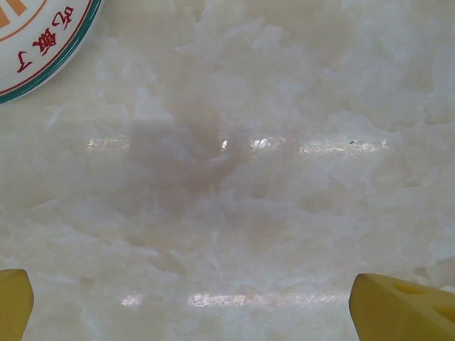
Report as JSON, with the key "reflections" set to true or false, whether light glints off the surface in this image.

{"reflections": true}

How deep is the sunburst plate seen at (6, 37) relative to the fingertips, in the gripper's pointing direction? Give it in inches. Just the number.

5.7

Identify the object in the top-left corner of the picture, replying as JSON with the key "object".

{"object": "plate"}

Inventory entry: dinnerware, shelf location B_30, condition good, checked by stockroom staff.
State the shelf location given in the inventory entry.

The shelf location is B_30.

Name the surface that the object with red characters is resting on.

A glossy marbled surface

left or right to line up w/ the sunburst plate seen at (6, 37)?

left

